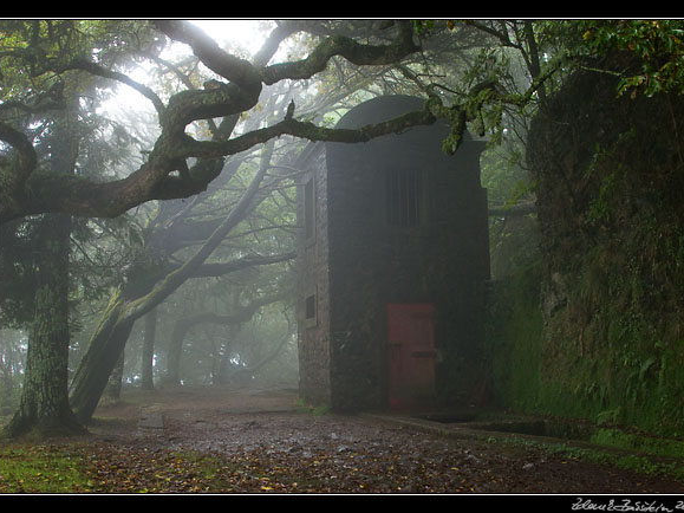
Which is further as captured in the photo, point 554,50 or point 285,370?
point 285,370

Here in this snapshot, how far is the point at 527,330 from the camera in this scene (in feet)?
45.0

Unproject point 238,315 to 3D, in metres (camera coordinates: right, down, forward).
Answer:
(-4.80, 2.70, 31.12)

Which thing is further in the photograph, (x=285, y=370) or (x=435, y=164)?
(x=285, y=370)

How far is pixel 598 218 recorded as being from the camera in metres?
10.9

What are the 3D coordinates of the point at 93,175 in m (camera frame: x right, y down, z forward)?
(-5.53, -1.80, 15.06)

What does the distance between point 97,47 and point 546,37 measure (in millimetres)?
9383

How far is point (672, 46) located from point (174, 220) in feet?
55.7

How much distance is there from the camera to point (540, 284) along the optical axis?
13440mm

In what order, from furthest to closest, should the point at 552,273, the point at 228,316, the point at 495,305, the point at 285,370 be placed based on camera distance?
the point at 285,370
the point at 228,316
the point at 495,305
the point at 552,273

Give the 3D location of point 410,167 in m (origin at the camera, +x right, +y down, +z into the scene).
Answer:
(1.71, -2.23, 16.78)

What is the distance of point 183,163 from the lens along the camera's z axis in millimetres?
10106

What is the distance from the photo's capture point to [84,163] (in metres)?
15.0

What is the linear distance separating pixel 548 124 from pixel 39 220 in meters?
9.90

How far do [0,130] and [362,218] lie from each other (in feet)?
27.7

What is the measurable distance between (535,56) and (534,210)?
26.5 feet

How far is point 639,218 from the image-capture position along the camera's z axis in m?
9.79

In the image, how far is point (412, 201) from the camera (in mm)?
16825

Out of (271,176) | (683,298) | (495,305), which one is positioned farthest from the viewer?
(271,176)

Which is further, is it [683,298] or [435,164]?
[435,164]

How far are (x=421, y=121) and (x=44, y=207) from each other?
236 inches

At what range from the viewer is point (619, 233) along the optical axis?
34.0 ft

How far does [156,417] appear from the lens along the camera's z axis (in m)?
15.4
